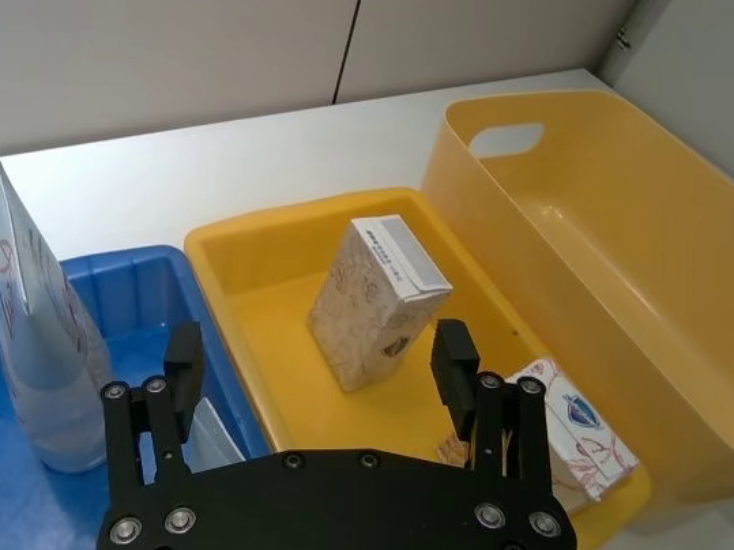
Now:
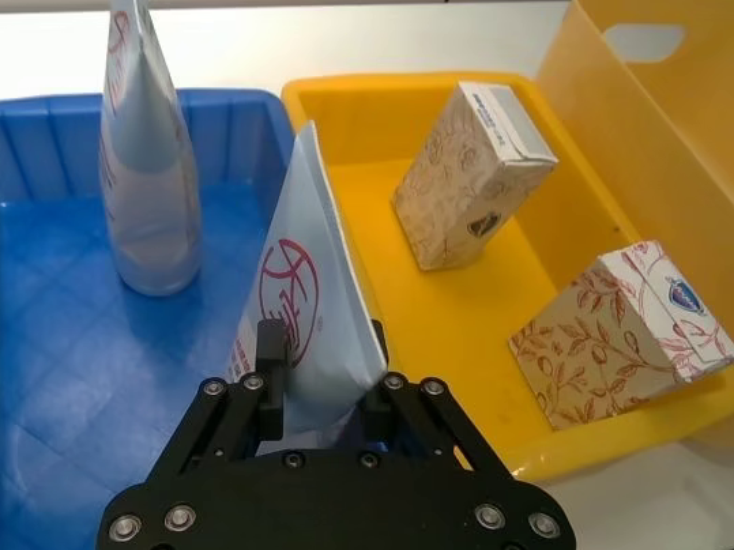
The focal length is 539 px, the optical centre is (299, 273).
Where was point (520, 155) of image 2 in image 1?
[417, 289]
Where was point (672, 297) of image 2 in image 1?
[570, 416]
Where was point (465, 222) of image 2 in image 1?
[377, 349]
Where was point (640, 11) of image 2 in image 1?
[504, 115]
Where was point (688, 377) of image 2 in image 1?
[597, 496]
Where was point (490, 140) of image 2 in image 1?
[388, 277]
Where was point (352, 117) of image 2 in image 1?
[257, 251]
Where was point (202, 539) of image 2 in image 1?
on the gripper
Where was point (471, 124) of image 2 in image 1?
[369, 261]
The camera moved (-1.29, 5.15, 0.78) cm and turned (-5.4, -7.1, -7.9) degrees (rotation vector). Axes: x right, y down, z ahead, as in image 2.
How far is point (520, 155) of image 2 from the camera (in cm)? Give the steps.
Match in image 1: (417, 289)
Lens distortion: small
Corrected for the turn = (417, 289) rotated by (5.4, 7.1, 7.9) degrees = (489, 259)
Disparity in y = 259 - 155 = 104 px
Pixels from centre = 259 - 273 = -14 px
Depth = (focal length × move down - pixels from centre × move ahead) / disparity = (539 × 5.15 - (-14) × 0.78) / 104 = (2775.85 - (-10.92)) / 104 = 2786.77 / 104 = 26.8 cm
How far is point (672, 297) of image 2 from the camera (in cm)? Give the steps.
Match in image 1: (570, 416)
Lens distortion: small
Corrected for the turn = (570, 416) rotated by (5.4, 7.1, 7.9) degrees = (631, 413)
Disparity in y = 413 - 297 = 116 px
Pixels from centre = 413 - 273 = 140 px
Depth = (focal length × move down - pixels from centre × move ahead) / disparity = (539 × 5.15 - 140 × 0.78) / 116 = (2775.85 - 109.2) / 116 = 2666.65 / 116 = 23.0 cm
